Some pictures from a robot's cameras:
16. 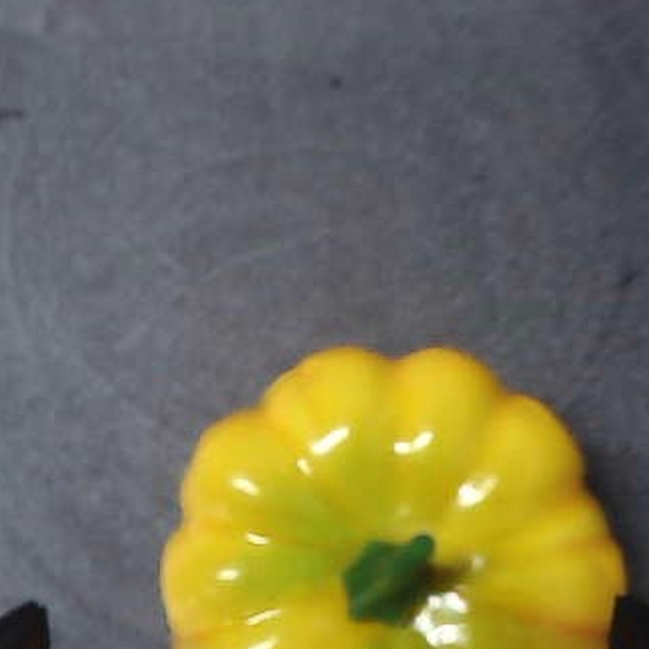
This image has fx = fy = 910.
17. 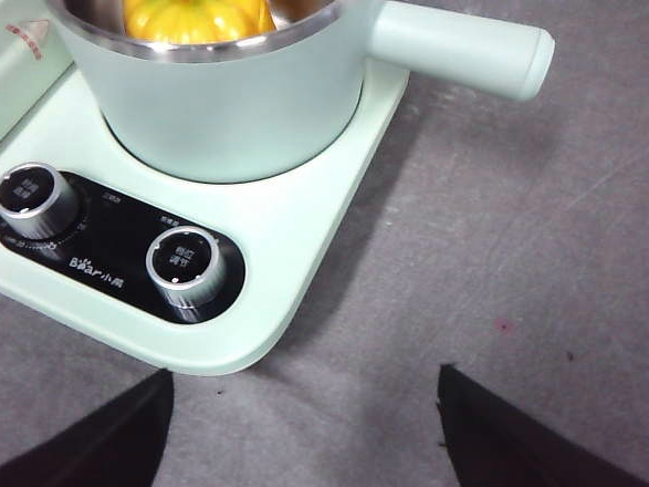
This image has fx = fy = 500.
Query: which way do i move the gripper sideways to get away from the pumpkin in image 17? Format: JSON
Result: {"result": "right"}
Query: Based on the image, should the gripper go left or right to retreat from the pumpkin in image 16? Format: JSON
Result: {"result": "left"}
